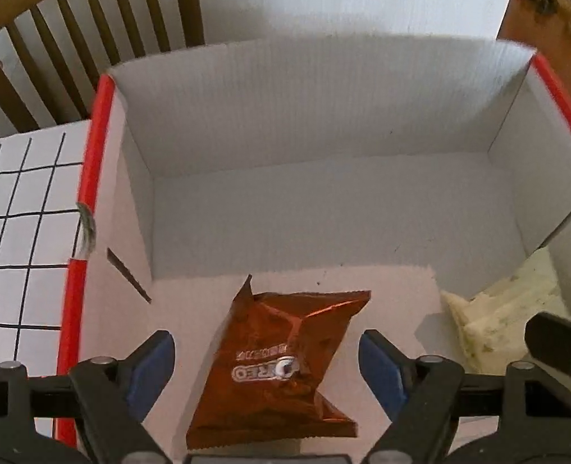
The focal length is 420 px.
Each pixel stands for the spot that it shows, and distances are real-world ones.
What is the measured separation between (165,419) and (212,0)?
0.94 metres

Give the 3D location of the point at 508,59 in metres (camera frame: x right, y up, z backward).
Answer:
(0.151, 0.116, -0.238)

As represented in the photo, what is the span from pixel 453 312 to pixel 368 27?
0.97 meters

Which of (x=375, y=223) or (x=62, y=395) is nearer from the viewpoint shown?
(x=62, y=395)

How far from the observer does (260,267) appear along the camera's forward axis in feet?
0.91

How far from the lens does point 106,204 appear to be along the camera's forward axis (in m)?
0.19

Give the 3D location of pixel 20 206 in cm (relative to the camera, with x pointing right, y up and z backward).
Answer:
(-22.3, 2.2, -30.4)

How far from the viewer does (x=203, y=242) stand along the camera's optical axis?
285 millimetres

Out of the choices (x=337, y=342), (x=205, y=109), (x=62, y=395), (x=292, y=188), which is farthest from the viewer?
(x=292, y=188)

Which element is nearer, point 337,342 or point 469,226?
point 337,342

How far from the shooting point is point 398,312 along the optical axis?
259 millimetres

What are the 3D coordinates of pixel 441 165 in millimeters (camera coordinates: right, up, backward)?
(123, 52, -314)

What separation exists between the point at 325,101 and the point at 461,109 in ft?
0.34

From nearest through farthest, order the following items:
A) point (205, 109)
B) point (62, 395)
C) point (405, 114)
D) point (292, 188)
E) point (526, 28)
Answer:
point (62, 395) < point (205, 109) < point (405, 114) < point (292, 188) < point (526, 28)

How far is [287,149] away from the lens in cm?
30.0

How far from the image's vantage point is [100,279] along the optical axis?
180 mm

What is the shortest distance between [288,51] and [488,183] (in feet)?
0.62

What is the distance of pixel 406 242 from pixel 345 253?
0.144 feet

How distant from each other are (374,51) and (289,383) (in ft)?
0.63

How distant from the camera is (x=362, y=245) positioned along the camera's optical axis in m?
0.28

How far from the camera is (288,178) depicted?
1.013 ft

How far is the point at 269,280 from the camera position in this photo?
27.1 centimetres

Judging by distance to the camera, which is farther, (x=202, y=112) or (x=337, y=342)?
(x=202, y=112)
